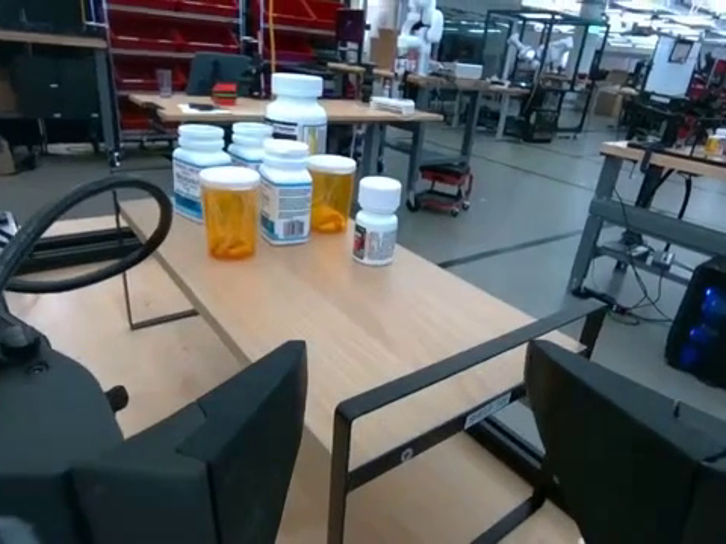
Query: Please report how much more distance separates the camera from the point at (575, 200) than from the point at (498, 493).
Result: Seen from the camera, the point at (575, 200) lies further off than the point at (498, 493) by about 3.68 m.
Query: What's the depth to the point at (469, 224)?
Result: The point at (469, 224) sits 3.50 m from the camera.
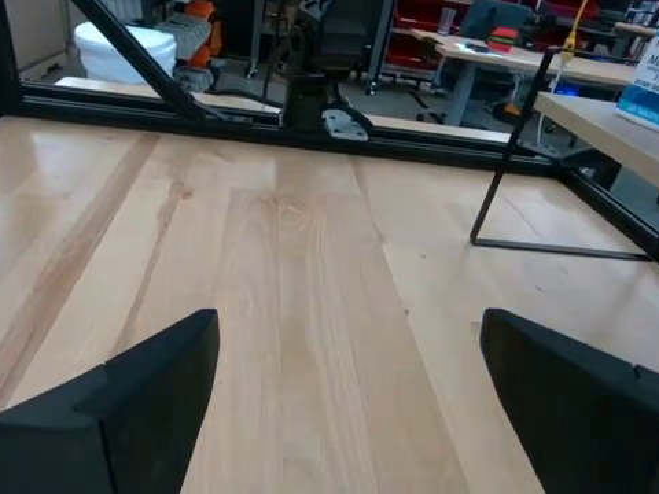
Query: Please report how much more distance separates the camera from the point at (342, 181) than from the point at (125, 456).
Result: Seen from the camera, the point at (342, 181) lies further off than the point at (125, 456) by about 0.44 m.
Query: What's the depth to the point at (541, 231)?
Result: The point at (541, 231) sits 0.48 m from the camera.
